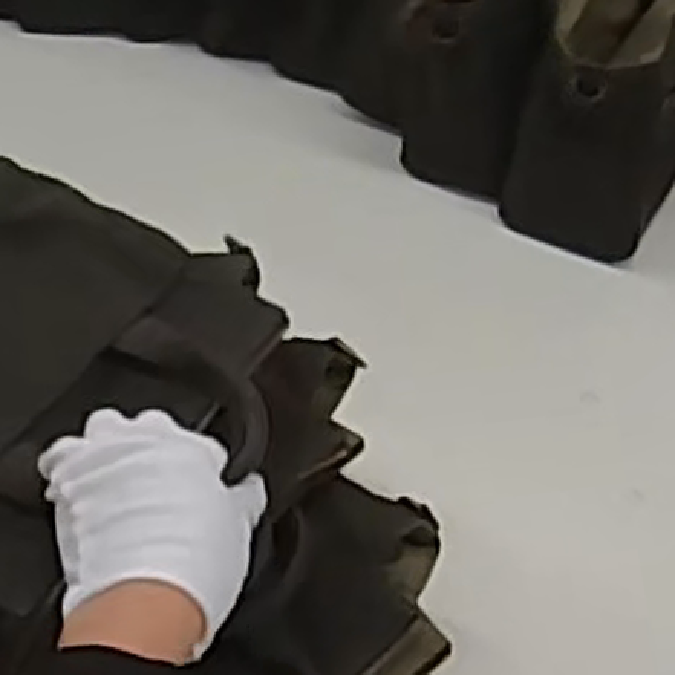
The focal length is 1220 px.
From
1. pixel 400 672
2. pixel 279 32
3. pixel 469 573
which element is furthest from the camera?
pixel 279 32

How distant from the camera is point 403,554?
2.300 ft

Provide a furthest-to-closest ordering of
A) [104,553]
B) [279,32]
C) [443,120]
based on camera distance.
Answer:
[279,32] → [443,120] → [104,553]

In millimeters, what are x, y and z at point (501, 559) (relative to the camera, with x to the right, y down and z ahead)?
(106, 144, 801)

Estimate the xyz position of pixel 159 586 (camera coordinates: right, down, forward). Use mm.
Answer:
(-74, 104, 509)

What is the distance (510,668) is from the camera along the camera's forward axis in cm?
76.1

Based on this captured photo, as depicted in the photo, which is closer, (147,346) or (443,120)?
(147,346)

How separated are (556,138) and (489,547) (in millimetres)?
377

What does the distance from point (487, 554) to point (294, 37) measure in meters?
0.634

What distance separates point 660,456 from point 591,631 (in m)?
0.154

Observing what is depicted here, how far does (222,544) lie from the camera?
549 mm

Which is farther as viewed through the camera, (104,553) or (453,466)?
(453,466)

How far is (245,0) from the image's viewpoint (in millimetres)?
1223

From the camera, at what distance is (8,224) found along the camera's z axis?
2.388ft

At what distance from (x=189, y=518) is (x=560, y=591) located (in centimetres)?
34.1

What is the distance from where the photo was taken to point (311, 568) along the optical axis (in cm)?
68.4

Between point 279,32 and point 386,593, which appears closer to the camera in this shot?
point 386,593

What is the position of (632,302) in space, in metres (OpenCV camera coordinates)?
(0.241, -0.029, 1.005)

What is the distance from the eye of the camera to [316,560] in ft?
2.256

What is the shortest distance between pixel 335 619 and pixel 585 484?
256mm

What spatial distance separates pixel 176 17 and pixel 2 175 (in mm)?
618

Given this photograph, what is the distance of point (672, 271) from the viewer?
104.7 cm

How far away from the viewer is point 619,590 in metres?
0.812
